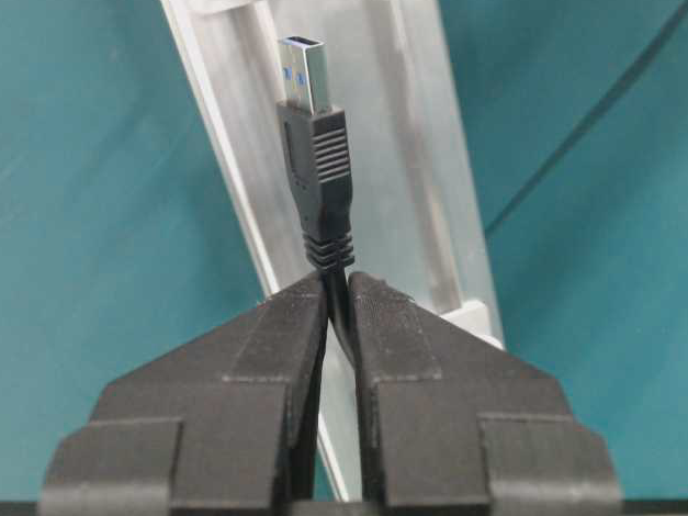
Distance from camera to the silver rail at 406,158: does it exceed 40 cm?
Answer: No.
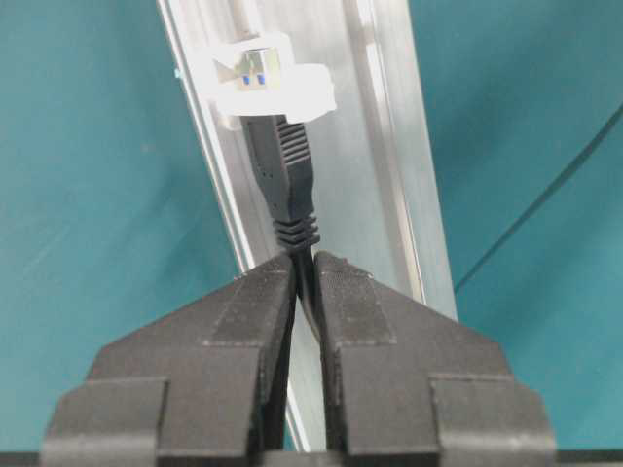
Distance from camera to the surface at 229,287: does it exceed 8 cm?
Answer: Yes.
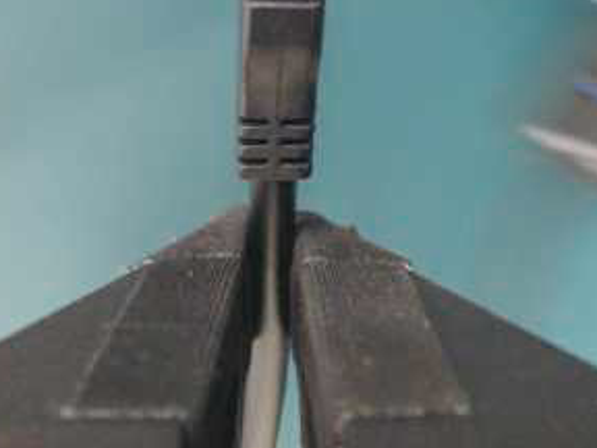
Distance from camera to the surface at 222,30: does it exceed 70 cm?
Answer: No.
